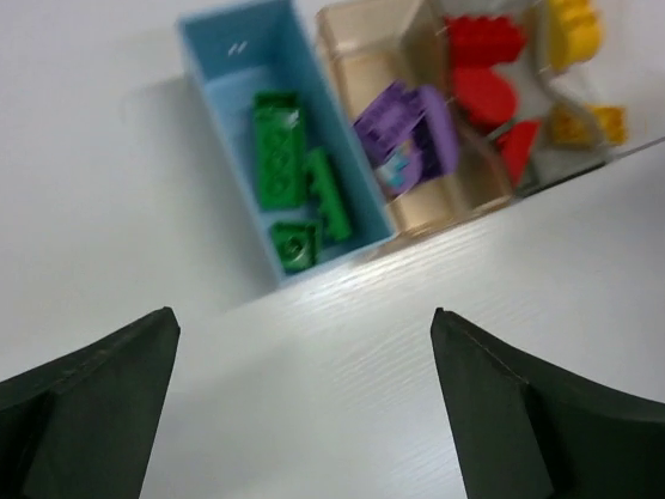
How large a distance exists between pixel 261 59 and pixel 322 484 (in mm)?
303

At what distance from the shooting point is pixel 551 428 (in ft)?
0.240

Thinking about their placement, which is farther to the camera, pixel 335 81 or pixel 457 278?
pixel 457 278

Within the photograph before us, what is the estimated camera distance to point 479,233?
0.369m

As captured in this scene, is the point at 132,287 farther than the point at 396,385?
No

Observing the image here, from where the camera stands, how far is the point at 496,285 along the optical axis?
14.35 inches

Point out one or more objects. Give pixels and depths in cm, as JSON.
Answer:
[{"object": "red legos", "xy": [487, 70], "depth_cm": 35.5}, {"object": "green legos", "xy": [285, 165], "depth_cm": 32.4}, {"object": "purple legos", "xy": [409, 137], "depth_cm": 33.3}]

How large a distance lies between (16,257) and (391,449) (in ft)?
0.935

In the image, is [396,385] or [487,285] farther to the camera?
[487,285]

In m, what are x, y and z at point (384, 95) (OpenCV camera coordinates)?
(0.034, -0.102, 0.313)

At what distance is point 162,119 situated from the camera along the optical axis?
0.334 metres

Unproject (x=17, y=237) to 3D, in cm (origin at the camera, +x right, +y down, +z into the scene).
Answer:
(-20.8, -0.8, 30.2)

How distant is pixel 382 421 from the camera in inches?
12.99

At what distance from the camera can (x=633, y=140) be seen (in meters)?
0.412

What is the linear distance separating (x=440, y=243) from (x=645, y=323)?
187 mm

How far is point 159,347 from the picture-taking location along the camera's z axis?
13.3 centimetres

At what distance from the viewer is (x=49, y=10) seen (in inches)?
13.03

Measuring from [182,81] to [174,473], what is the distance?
10.70 inches
